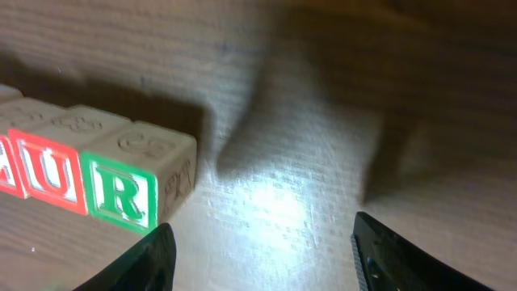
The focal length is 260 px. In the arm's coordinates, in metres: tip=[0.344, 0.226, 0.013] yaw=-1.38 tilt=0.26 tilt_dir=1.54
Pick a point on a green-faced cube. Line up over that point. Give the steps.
Green-faced cube: pixel (139, 164)
Spot straight below the gripper: (268, 205)
Gap right in the image ≈ -0.038 m
Gap up in the image ≈ 0.029 m
Image right, in the arm's axes = (cos(yaw), sin(yaw)) = (cos(-1.38), sin(-1.38)) = (0.190, -0.982)
Image up, in the arm's axes = (-sin(yaw), cos(yaw)) = (0.982, 0.190)
Move = gap right × image right + gap up × image up = -0.038 × (0.190, -0.982) + 0.029 × (0.982, 0.190) = (0.021, 0.043) m
Target = tip + move = (0.344, 0.226) + (0.021, 0.043) = (0.365, 0.269) m
Length of the move = √(0.021² + 0.043²) = 0.048 m
Lined up to begin with (within 0.02 m)? 0.048 ≥ 0.02, so no
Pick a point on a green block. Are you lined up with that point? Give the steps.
Green block: pixel (121, 186)
Spot straight below the gripper: (268, 205)
Gap right in the image ≈ -0.045 m
Gap up in the image ≈ 0.021 m
Image right, in the arm's axes = (cos(yaw), sin(yaw)) = (cos(-1.38), sin(-1.38)) = (0.190, -0.982)
Image up, in the arm's axes = (-sin(yaw), cos(yaw)) = (0.982, 0.190)
Move = gap right × image right + gap up × image up = -0.045 × (0.190, -0.982) + 0.021 × (0.982, 0.190) = (0.012, 0.048) m
Target = tip + move = (0.344, 0.226) + (0.012, 0.048) = (0.356, 0.274) m
Length of the move = √(0.012² + 0.048²) = 0.049 m
Lined up (within 0.02 m)? 0.049 ≥ 0.02, so no
